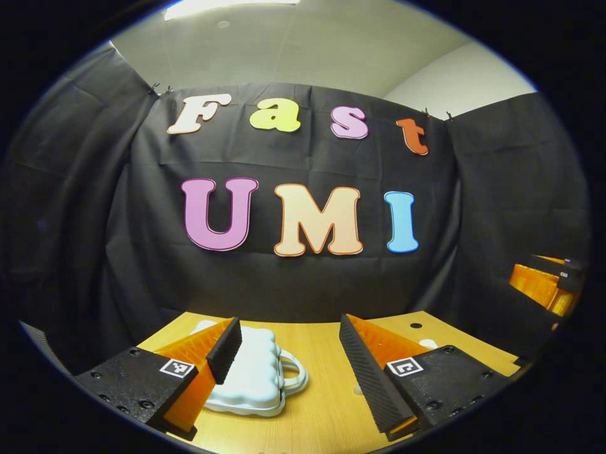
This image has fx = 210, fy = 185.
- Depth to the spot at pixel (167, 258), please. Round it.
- 68 cm
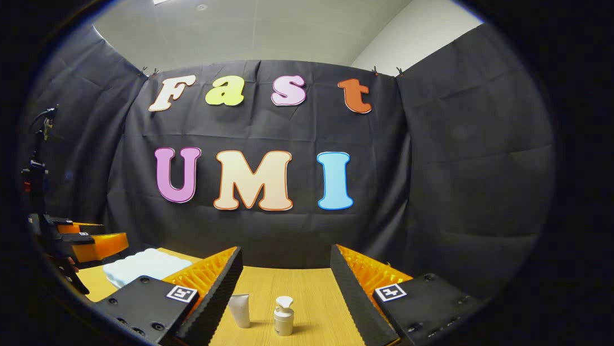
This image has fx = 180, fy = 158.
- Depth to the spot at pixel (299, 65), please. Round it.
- 103 cm
